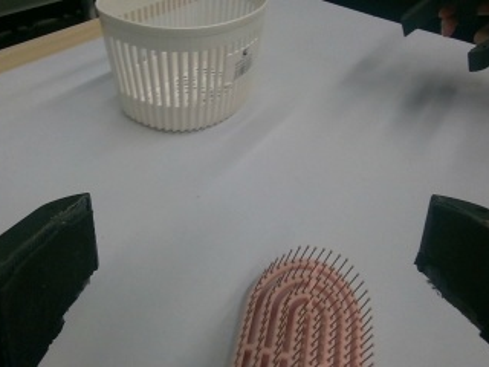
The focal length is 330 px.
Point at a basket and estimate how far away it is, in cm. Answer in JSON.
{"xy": [181, 42], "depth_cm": 24.6}
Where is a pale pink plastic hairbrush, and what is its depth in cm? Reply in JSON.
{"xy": [307, 314], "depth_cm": 19.7}
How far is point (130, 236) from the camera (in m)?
0.24
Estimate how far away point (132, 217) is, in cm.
25.0
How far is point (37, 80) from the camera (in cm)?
36.6
